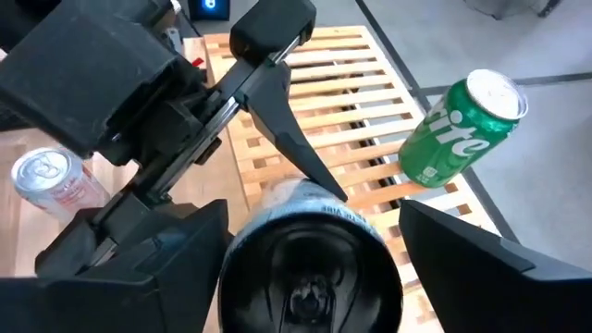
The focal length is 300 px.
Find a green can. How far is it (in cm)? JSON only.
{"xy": [472, 120], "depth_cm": 24.9}
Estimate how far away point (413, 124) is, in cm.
38.8
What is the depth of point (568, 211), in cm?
168.0
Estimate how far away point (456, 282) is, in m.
0.077
